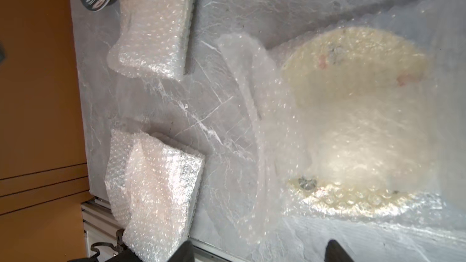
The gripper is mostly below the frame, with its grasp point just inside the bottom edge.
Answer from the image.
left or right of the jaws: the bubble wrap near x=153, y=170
Relative to the end effector, the bubble wrap near x=153, y=170 falls on the left.
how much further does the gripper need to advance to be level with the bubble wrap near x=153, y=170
Ignoring sideways offset, the bubble wrap near x=153, y=170 is ahead of the fingertips along the approach axis by 203 millimeters.
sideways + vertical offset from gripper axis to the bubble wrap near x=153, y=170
Aligning the claw with the bubble wrap near x=153, y=170 in gripper coordinates takes 165 millimeters to the left and 106 millimeters down.
